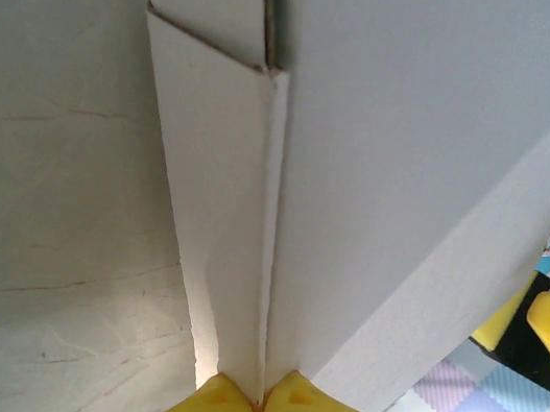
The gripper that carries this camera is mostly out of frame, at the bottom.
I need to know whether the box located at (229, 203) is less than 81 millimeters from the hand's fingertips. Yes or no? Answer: Yes
